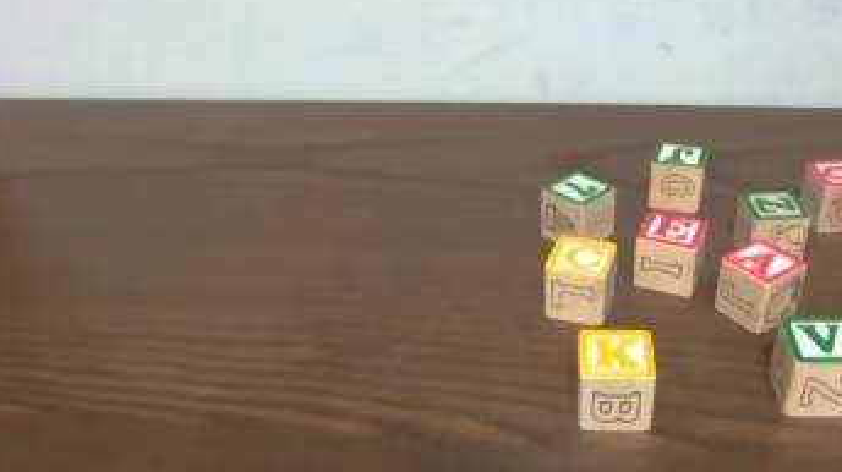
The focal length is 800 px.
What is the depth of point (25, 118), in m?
0.62
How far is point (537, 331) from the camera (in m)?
0.39
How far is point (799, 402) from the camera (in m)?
0.33
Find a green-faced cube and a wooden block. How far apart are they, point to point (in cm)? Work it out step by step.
Green-faced cube: at (578, 196), depth: about 42.6 cm
Wooden block: at (615, 353), depth: about 32.3 cm
Difference across the image: about 7.8 cm
Depth difference = 42.6 - 32.3 = 10.3 cm
Straight-line distance = sqrt(difference across the image^2 + depth difference^2) = sqrt(7.8^2 + 10.3^2) = 12.9 cm
